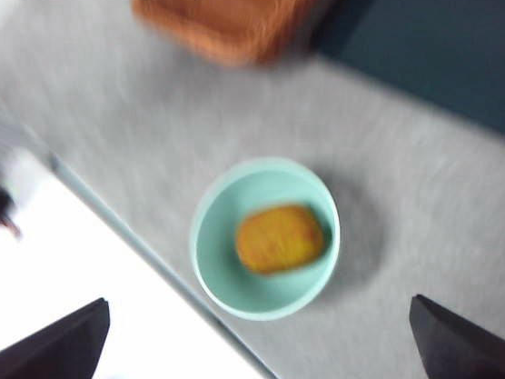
**Question:** How far are the pincers' tips from the bowl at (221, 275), in millimeters? Roughly is fine.
**Answer:** About 209 mm

**Question:** Is the gripper to the left of the golden oval fruit in the image? (Y/N)
**Answer:** Y

**Question:** Quick check: fingertips to the golden oval fruit, along the approach axis, how far, in millimeters? Roughly is fine.
**Answer:** About 174 mm

